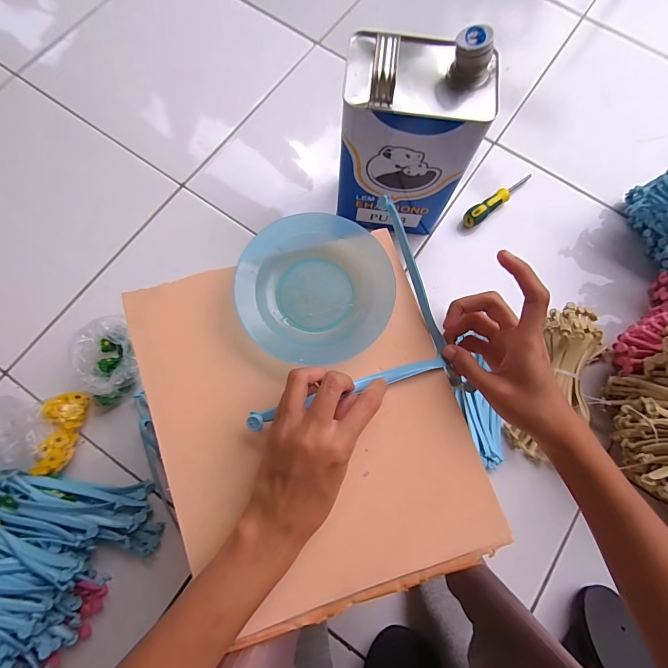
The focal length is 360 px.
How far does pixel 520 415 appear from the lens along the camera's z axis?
270mm

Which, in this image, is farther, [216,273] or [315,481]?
[216,273]

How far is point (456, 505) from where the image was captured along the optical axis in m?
0.28

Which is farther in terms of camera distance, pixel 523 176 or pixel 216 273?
pixel 523 176

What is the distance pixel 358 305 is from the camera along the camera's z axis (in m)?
0.31

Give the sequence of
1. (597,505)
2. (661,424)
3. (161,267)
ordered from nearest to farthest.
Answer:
(597,505) → (661,424) → (161,267)

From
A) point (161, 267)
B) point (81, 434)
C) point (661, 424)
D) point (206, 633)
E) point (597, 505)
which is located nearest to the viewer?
point (206, 633)

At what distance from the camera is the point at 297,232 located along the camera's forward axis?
0.31 m

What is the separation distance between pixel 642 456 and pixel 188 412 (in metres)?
0.53

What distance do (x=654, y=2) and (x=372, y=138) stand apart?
1.00 metres

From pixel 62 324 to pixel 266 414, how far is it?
450 millimetres

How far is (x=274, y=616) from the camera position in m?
0.26

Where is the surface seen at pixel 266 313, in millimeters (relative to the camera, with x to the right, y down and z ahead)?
(-56, -17, 302)

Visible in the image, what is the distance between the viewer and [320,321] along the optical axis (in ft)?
1.02

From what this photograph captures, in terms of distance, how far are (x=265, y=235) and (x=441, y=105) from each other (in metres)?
0.25

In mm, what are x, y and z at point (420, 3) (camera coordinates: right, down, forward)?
(177, -680, 740)

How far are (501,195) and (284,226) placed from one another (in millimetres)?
460

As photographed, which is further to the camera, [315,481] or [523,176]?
[523,176]

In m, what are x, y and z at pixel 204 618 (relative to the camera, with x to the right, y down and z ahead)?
(-0.081, 0.176, 0.223)

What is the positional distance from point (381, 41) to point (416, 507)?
1.480 ft

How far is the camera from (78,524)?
445 millimetres

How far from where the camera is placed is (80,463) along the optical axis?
49.5 cm

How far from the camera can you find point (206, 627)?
8.71 inches
